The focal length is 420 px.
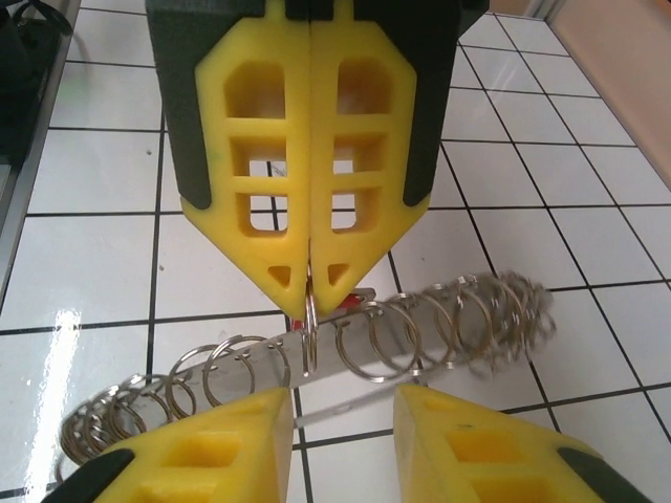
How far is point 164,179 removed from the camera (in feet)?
1.220

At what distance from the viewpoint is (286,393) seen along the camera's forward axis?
0.284 feet

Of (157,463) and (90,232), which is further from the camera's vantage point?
(90,232)

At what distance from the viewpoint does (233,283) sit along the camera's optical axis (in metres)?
0.332

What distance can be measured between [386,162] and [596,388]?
0.363 metres

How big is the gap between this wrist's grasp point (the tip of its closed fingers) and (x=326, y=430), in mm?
213

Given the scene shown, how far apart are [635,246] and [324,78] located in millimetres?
503

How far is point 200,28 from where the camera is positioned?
0.069 meters

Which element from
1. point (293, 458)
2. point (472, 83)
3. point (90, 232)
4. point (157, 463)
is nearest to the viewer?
point (157, 463)

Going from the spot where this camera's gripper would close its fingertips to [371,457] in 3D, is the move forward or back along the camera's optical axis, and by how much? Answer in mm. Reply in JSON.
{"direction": "forward", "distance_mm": 191}

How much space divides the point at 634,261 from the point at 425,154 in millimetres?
467

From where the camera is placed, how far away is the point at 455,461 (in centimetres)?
6.0

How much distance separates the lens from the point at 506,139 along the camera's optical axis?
50.6 cm

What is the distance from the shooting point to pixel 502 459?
0.068m

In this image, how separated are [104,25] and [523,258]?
0.526 meters

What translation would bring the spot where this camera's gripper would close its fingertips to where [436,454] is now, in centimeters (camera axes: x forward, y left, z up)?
(-3.1, -1.3, 0.4)

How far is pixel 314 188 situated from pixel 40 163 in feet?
1.229

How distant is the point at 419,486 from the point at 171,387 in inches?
2.88

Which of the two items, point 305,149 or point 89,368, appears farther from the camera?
point 89,368

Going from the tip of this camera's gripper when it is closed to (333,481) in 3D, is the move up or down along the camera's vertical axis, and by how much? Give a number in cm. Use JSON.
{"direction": "down", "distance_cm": 11.5}

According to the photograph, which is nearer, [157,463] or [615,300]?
[157,463]

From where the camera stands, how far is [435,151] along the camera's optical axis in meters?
0.083

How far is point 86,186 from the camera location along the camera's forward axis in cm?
35.2

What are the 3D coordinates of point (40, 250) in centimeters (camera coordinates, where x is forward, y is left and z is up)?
(31.4, 22.6, 0.4)

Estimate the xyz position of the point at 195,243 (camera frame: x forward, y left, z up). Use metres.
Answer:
(0.344, 0.116, 0.010)

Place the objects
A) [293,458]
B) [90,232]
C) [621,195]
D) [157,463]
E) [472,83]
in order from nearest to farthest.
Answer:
[157,463]
[293,458]
[90,232]
[621,195]
[472,83]

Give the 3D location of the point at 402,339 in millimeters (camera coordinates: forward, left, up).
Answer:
(114, -18, -23)
